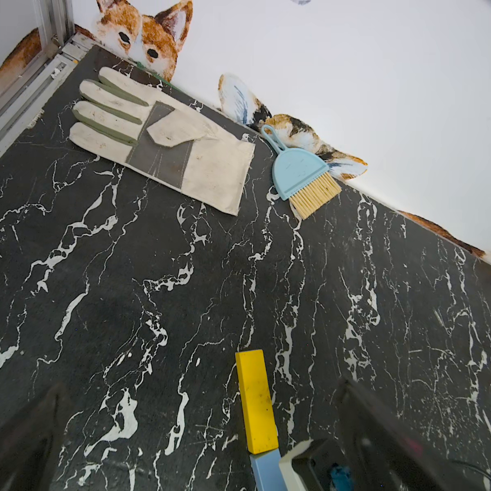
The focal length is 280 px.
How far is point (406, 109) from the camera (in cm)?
38.9
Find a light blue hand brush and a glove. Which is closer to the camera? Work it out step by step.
Light blue hand brush: at (304, 183), depth ~ 43.9 cm
Glove: at (135, 127), depth ~ 37.7 cm
Comparison: 37.7 < 43.9
Closer to the camera: glove
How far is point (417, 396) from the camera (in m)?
0.374
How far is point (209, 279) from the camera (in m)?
0.341
